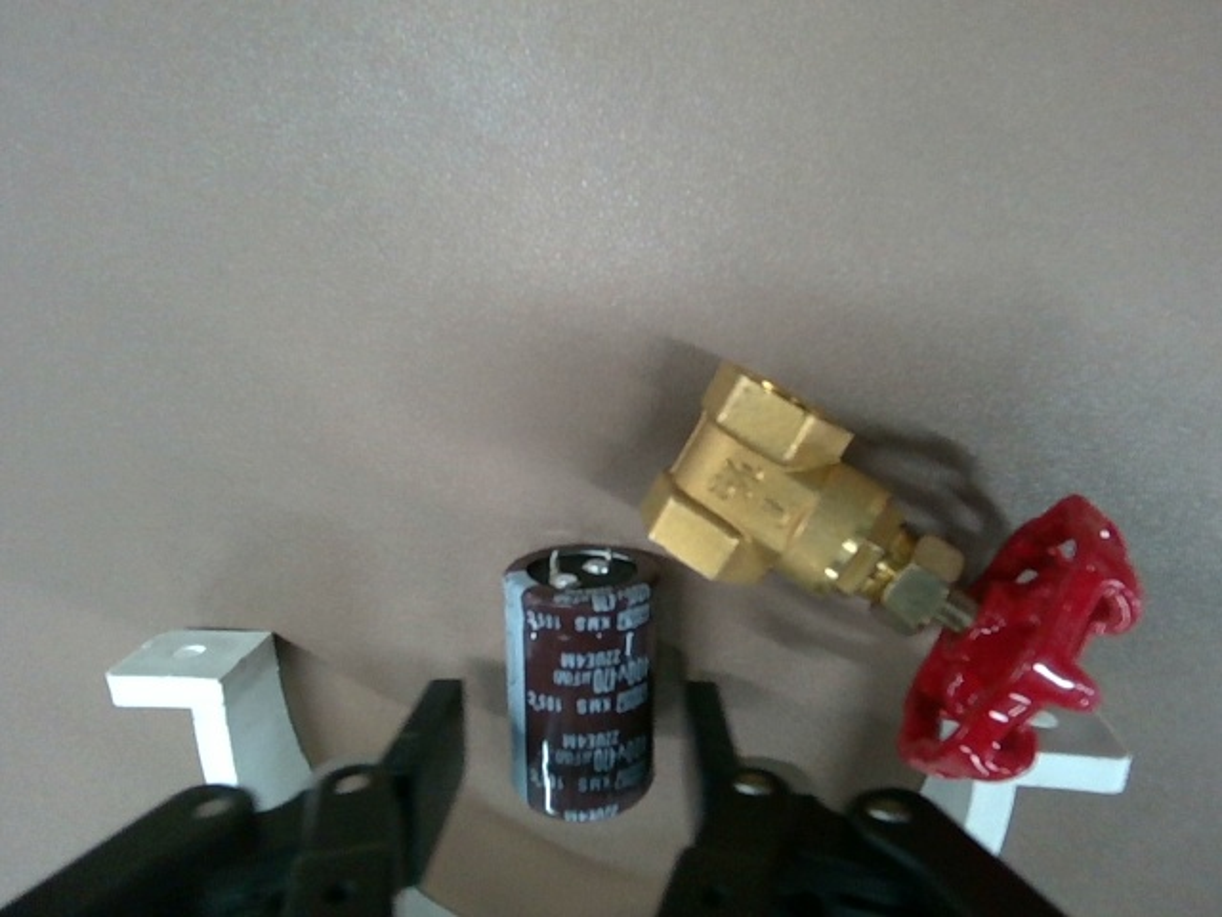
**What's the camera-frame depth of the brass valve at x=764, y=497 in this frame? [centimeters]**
roughly 13cm

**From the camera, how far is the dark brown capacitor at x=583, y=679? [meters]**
roughly 0.13m

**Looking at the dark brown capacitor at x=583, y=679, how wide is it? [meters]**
roughly 0.03m

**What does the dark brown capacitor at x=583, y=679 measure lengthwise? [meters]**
roughly 0.05m

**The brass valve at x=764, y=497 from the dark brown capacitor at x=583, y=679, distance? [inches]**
roughly 2in

